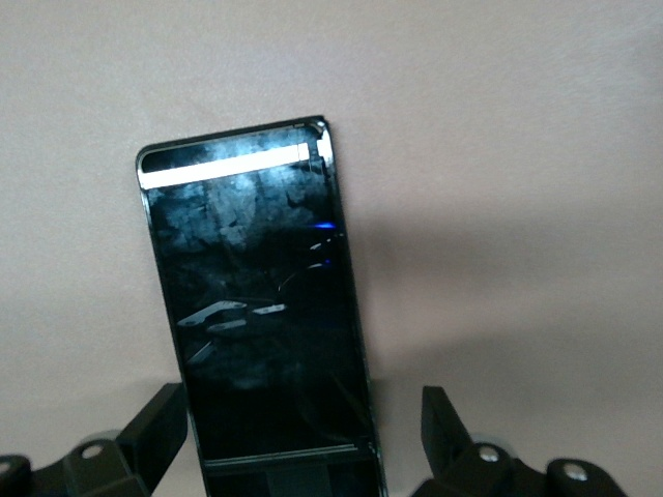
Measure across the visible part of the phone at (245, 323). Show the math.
Physical span ~ 7.0 cm
Edges: (173, 336), (355, 305)
Span in the image = sqrt((355 - 173)**2 + (336 - 305)**2) = 185 px
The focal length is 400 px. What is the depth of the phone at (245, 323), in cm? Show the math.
Depth = focal length * physical span / span in the image = 400 * 7.0 / 185 = 15.1 cm
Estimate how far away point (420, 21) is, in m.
0.147
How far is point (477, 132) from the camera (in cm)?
15.2
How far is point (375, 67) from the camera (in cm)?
14.9
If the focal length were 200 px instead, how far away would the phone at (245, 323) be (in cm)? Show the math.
Depth = focal length * physical span / span in the image = 200 * 7.0 / 185 = 7.6 cm
